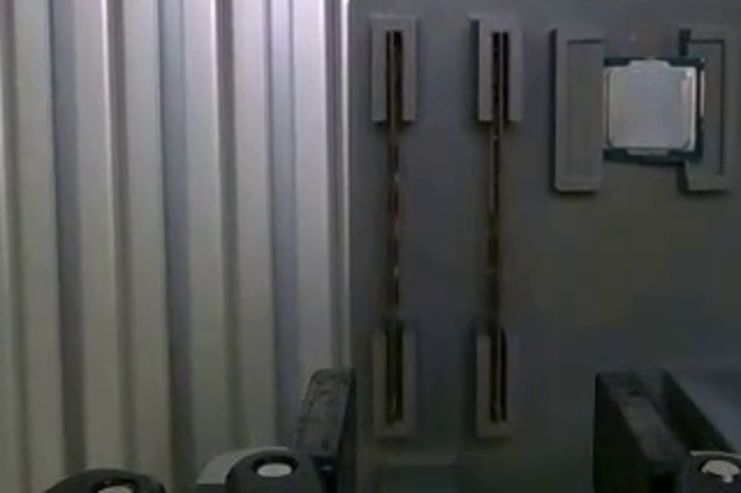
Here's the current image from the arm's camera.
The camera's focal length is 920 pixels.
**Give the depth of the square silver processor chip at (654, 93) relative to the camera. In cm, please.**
32.1

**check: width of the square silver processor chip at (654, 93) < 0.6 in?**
no

